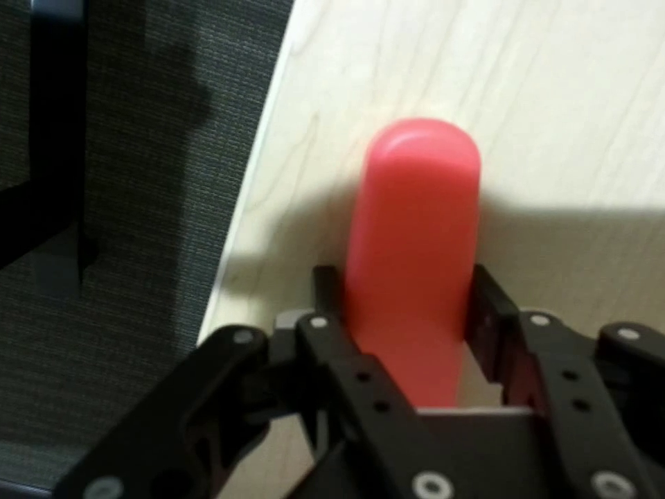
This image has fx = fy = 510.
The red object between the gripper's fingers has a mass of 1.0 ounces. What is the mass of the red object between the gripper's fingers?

1.0 ounces

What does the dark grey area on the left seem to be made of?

Woven fabric

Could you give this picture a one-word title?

Grasp

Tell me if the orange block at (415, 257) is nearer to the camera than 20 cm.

yes

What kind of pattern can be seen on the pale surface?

Faint wood grain

